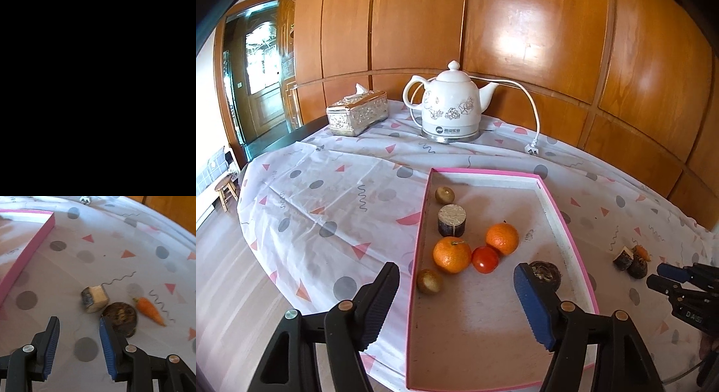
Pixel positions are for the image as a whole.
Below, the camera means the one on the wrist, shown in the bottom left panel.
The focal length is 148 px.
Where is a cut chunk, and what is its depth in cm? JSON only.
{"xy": [95, 299], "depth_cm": 17.7}
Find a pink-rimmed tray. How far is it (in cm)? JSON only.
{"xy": [24, 257], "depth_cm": 22.2}
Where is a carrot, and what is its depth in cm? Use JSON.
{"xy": [149, 310], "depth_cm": 19.2}
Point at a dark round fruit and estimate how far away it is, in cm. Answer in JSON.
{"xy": [120, 314], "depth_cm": 16.8}
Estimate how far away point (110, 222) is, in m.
0.310
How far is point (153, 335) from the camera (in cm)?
18.1
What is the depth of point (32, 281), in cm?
21.7
